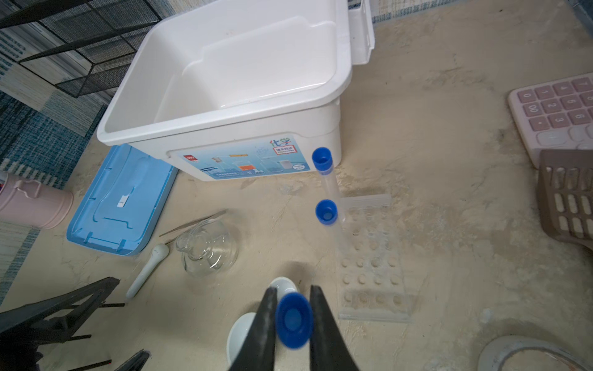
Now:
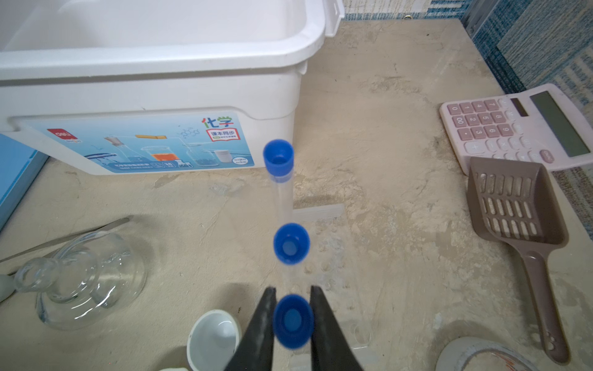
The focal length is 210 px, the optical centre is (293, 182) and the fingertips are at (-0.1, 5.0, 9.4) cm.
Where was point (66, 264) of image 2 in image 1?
[196, 238]
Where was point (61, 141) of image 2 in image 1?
[189, 161]
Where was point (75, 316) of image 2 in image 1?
[200, 270]
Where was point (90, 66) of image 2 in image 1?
[203, 124]
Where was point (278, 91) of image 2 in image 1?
[320, 117]
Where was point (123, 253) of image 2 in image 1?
[224, 234]
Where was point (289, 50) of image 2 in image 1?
[322, 96]
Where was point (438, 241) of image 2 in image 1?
[493, 239]
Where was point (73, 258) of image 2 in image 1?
[199, 235]
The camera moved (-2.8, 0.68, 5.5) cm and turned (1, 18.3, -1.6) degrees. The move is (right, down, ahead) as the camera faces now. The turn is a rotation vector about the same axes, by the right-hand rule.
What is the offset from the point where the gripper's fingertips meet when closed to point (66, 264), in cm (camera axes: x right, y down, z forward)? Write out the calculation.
Same point in image 1: (196, 238)
Lens distortion: small, but non-square pixels can throw off triangulation
Estimated depth ≈ 17.3 cm
Right of the camera ≈ -18.9 cm
Down from the camera ≈ 6.3 cm
From the fingertips = (right, down, depth) − fingertips = (-18.9, 6.3, 17.3) − (-0.1, 5.0, 9.4) = (-18.8, 1.3, 7.9) cm
Between the fingers? no
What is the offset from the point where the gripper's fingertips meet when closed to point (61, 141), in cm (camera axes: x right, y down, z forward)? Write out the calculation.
Same point in image 1: (189, 161)
Lens distortion: small
With the camera's turn undone = (189, 161) rotated by (-1, -18.3, 1.6) degrees = (87, 155)
Disparity in x = 87 − 61 = 26 px
Pixels from centre = 87 − 293 = -206 px
Depth = (focal length × move right − pixels from centre × move ahead) / disparity = (210 × (-2.8) − (-206) × 5.5) / 26 = (-588 − (-1133)) / 26 = 545 / 26 = 21.0 cm
Right of the camera ≈ -23.3 cm
Down from the camera ≈ -3.9 cm
From the fingertips = (right, down, depth) − fingertips = (-23.3, -3.9, 21.0) − (-0.1, 5.0, 9.4) = (-23.2, -8.9, 11.6) cm
Between the fingers? no
